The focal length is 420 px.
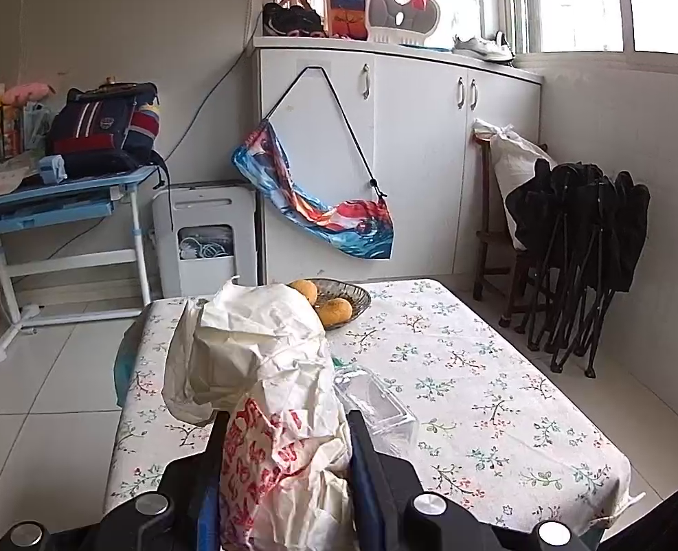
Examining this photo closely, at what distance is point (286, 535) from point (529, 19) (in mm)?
2289

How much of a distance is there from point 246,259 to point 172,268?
0.269m

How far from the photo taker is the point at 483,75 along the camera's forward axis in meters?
1.496

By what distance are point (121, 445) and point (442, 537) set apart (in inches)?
14.66

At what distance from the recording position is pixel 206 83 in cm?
144.3

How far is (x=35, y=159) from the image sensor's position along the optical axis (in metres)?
1.099

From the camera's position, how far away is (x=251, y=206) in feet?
4.711

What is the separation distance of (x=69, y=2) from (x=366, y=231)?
1.483m

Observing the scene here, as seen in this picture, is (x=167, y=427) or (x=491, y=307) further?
(x=491, y=307)

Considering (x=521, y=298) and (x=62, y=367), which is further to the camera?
(x=521, y=298)

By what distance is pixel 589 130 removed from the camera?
1379 millimetres

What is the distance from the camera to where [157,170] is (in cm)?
127.3

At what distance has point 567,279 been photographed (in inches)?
50.50

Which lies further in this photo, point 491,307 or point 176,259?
point 491,307

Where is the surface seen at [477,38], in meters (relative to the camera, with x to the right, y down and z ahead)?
(0.582, -0.960, 1.460)

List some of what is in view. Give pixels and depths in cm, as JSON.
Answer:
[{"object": "blue desk", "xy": [47, 201], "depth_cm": 104.7}]

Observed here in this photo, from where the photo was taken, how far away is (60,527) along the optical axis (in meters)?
0.612

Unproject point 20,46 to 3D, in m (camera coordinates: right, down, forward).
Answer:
(-1.192, -0.958, 1.127)
